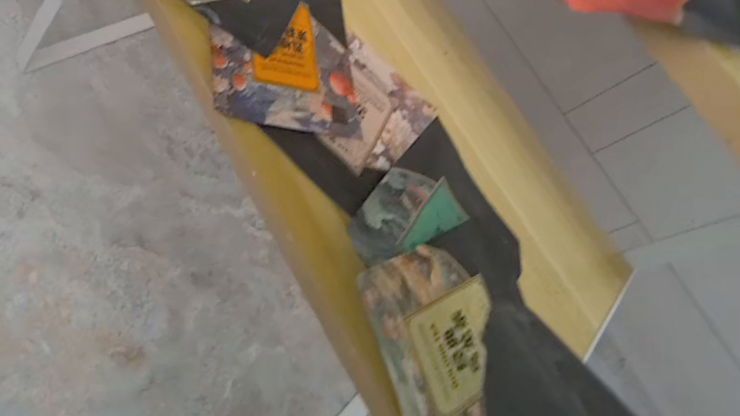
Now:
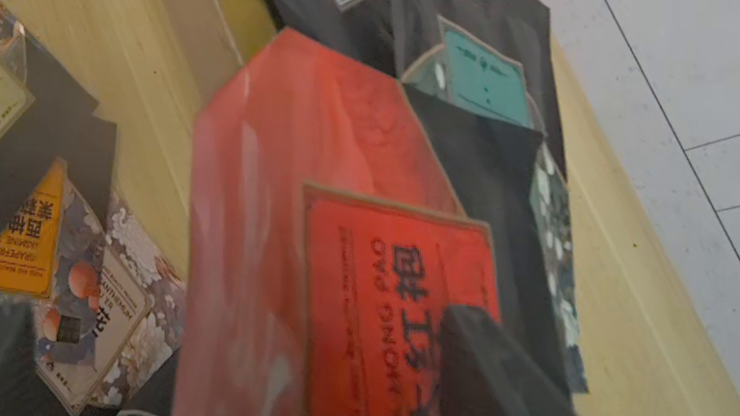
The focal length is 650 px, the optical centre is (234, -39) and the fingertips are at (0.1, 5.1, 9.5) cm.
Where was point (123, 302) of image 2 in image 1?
[375, 101]
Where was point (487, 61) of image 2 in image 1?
out of view
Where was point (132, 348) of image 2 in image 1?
[389, 133]
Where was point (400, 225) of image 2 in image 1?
out of view
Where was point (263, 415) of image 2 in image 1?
out of view
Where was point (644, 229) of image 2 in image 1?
out of view
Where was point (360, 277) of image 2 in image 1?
out of view
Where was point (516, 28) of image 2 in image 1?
out of view
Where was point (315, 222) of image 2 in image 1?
out of view
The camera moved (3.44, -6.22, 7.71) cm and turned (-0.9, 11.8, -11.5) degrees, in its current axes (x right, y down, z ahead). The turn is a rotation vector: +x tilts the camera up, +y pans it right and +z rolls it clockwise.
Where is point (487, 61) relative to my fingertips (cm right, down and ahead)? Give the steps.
Match in image 1: out of view, so can't triangulate
Estimated depth ≈ 15.1 cm
Right of the camera = (x - centre x) × depth / focal length = (487 - 234) × 15.1 / 650 = 5.9 cm
Down from the camera = (y - centre y) × depth / focal length = (61 - (-39)) × 15.1 / 650 = 2.3 cm
Offset = (right, down, depth) - fingertips = (5.9, 2.3, 15.1) - (0.1, 5.1, 9.5) = (5.8, -2.8, 5.6) cm
Between the fingers? no
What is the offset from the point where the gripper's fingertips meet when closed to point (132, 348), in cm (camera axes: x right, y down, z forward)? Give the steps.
Match in image 1: (389, 133)
Lens distortion: small
Without the rotation = (389, 133) rotated by (0.9, -11.8, 11.5) degrees = (218, 132)
Disparity in y = 132 - 348 = -216 px
Pixels from centre = 132 - (-39) = 171 px
Depth = (focal length × move down - pixels from centre × move ahead) / disparity = (650 × (-6.22) - 171 × 7.71) / (-216) = (-4043 - 1318.41) / (-216) = -5361.41 / (-216) = 24.8 cm
Right of the camera ≈ -3.9 cm
Down from the camera ≈ 13.7 cm
Offset = (right, down, depth) - fingertips = (-3.9, 13.7, 24.8) - (0.1, 5.1, 9.5) = (-4.0, 8.6, 15.3) cm
Between the fingers? no
